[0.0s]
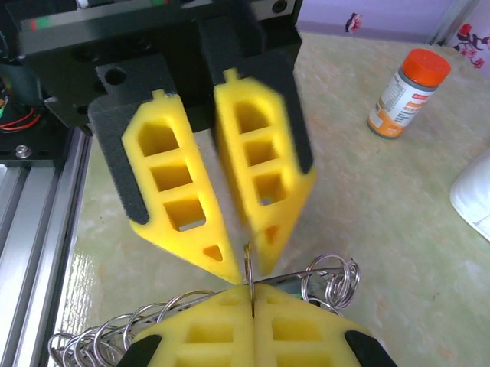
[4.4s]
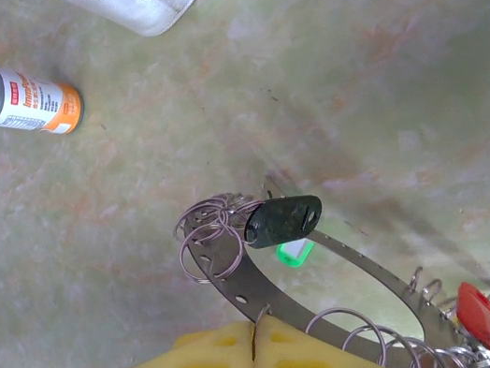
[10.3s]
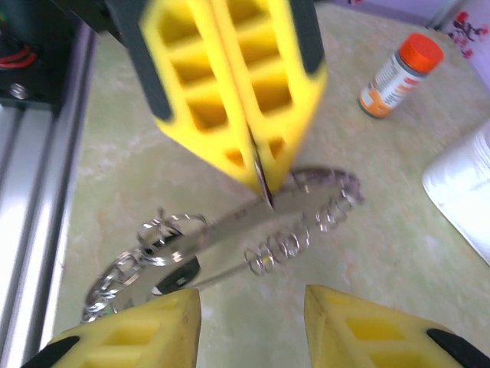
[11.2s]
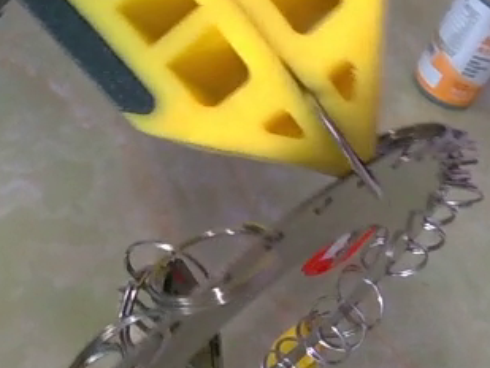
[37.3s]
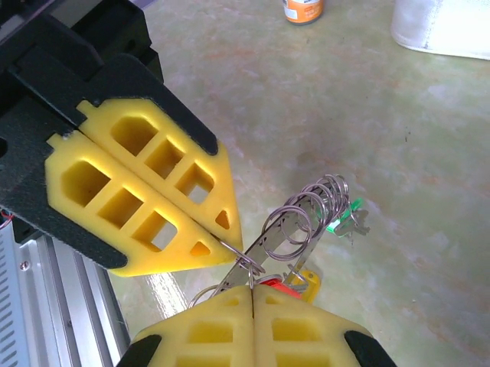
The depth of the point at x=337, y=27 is 0.392 m.
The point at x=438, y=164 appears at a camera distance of 0.276 m.
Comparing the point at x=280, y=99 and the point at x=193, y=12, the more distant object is the point at x=193, y=12.
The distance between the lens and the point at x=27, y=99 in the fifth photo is 0.078 m.
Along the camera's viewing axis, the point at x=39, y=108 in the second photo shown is 0.347 m out.
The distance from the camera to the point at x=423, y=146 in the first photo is 0.427 m.
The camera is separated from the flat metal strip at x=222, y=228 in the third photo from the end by 0.107 m.
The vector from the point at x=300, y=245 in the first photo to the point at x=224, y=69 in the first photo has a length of 0.236 m.
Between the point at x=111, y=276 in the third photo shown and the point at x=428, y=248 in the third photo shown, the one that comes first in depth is the point at x=111, y=276 in the third photo shown.
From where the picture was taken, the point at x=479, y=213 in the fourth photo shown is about 0.406 m away.
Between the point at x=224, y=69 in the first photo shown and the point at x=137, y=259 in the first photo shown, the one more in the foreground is the point at x=224, y=69 in the first photo shown.
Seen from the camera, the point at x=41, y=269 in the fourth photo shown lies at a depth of 0.306 m.
